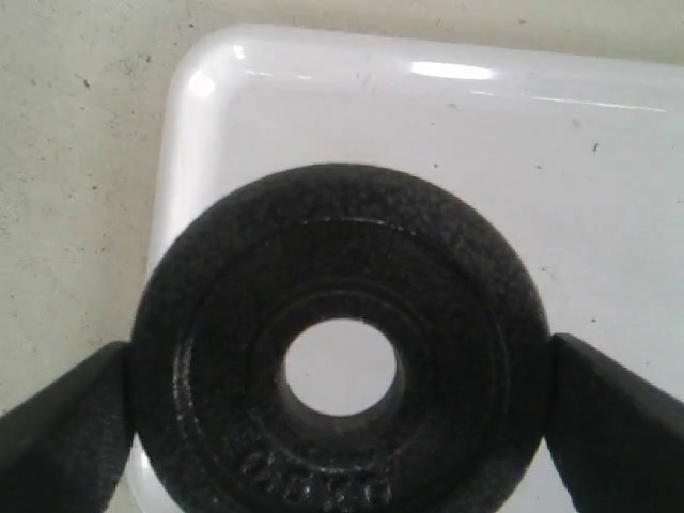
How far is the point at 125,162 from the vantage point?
0.693 feet

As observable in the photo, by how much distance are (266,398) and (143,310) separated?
0.094ft

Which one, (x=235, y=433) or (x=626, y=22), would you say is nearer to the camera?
(x=235, y=433)

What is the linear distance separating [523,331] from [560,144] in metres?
0.116

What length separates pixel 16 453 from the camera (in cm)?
7.5

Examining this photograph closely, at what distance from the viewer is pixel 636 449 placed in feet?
0.281

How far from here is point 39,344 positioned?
21.7cm

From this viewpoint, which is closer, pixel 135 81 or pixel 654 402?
pixel 654 402

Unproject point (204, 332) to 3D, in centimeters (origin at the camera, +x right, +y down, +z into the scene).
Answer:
(-2.5, 1.8, 9.9)

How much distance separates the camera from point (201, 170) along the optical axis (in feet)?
0.677

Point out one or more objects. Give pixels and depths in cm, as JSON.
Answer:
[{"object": "tray", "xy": [599, 182], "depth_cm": 19.3}, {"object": "black plate", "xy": [339, 242], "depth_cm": 9.7}]

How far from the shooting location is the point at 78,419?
91mm

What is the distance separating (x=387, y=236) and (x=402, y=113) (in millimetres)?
112

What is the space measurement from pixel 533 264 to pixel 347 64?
0.102 metres

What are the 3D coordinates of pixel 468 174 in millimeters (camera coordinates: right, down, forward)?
(48, -22, 198)

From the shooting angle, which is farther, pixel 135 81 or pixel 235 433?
pixel 135 81

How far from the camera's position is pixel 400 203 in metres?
0.097

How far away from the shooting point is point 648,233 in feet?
0.631
